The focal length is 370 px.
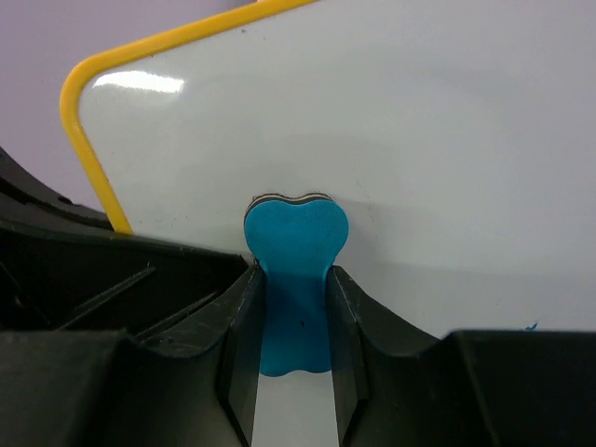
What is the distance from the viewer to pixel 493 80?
15.8 cm

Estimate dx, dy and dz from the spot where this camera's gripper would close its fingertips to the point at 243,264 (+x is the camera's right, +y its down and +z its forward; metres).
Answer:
(-0.019, -0.001, 0.003)

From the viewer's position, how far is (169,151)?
0.143 m

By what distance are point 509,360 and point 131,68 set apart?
0.147 metres

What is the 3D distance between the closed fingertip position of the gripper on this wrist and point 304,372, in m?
0.062

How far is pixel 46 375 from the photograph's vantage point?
0.104ft

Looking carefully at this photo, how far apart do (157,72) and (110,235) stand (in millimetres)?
64

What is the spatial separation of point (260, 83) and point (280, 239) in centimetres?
6.1

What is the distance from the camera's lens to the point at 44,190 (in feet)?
0.517

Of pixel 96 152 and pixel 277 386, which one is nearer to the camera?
pixel 96 152

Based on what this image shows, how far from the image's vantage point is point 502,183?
0.171 m

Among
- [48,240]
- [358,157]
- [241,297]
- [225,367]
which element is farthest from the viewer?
[358,157]

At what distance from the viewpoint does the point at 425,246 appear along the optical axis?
0.556 ft

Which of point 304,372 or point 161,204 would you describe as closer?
point 161,204

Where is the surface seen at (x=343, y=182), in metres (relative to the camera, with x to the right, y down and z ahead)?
(0.020, -0.017, 0.155)

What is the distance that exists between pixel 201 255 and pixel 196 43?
0.263ft

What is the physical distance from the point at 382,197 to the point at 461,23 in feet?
0.255

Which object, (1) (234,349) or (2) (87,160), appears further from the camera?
(2) (87,160)

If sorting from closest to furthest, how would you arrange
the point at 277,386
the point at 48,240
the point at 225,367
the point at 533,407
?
the point at 533,407 < the point at 225,367 < the point at 48,240 < the point at 277,386

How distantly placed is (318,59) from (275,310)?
0.323 feet

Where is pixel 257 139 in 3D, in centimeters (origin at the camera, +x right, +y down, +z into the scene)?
(-1.5, -3.3, 14.6)

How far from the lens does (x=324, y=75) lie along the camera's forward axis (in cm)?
14.4

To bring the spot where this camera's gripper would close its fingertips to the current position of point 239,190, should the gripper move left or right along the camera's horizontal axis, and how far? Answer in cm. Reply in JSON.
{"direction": "left", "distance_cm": 2.0}

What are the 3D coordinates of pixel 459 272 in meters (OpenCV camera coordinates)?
(0.079, 0.024, 0.177)

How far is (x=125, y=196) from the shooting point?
0.471ft

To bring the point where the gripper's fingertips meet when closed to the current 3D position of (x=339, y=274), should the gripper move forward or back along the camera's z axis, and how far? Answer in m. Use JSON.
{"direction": "back", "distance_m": 0.019}

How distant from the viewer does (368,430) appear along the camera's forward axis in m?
0.067
